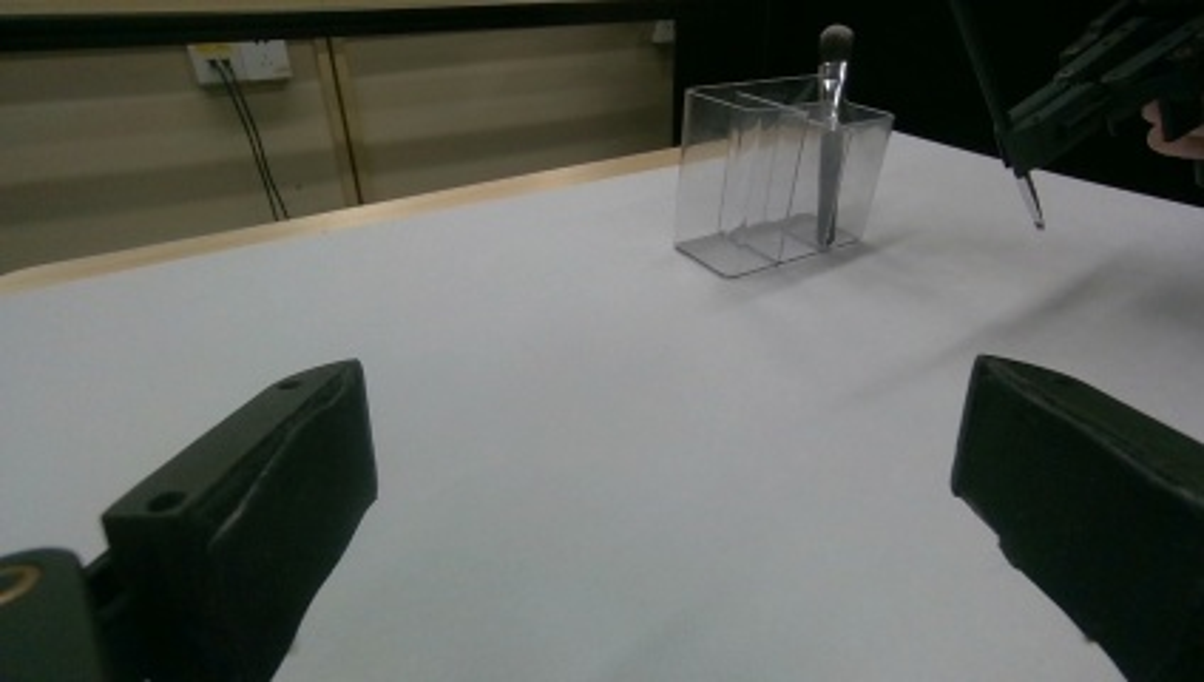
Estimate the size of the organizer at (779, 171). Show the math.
Actual size ≈ 12.2 cm
Edge pixels: (785, 80), (785, 262)
Apparent size = 262 - 80 = 182 px
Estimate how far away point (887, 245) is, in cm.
42.4
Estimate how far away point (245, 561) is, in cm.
6.2
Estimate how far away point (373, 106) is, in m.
1.409
